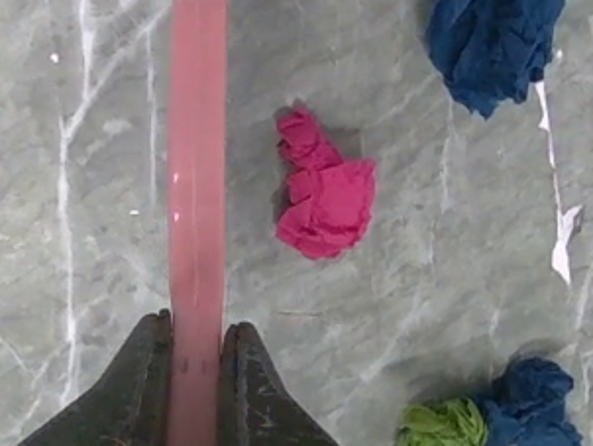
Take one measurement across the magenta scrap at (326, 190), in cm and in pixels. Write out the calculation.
Actual span ≈ 4.4 cm
Edge pixels: (325, 258), (327, 134)
Span in pixels = √((327 - 325)² + (258 - 134)²) = 124 px
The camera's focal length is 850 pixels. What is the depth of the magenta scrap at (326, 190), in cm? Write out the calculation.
Distance from the camera = focal length · actual span / span in pixels = 850 · 4.4 / 124 = 30.2 cm
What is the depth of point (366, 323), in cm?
32.2
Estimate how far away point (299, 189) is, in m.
0.28
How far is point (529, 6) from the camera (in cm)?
26.3
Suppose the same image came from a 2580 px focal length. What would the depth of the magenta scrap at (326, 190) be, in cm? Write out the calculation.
Distance from the camera = focal length · actual span / span in pixels = 2580 · 4.4 / 124 = 91.5 cm
